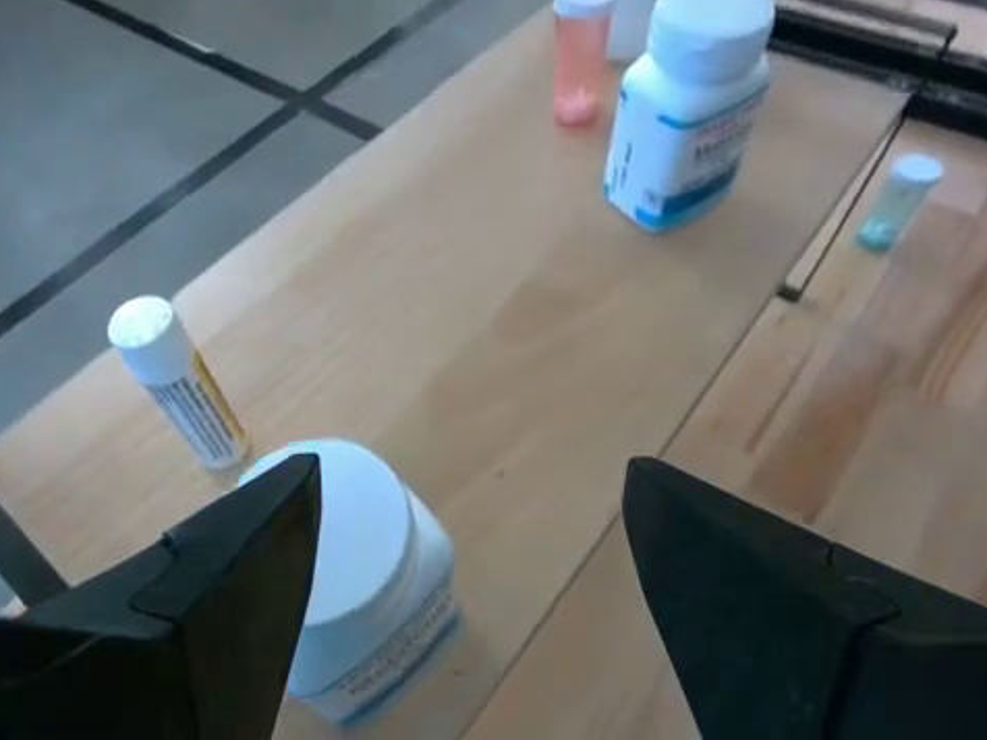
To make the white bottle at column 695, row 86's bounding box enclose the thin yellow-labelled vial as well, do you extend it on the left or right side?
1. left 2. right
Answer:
1.
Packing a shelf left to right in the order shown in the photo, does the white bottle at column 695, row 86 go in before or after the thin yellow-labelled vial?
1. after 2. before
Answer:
1.
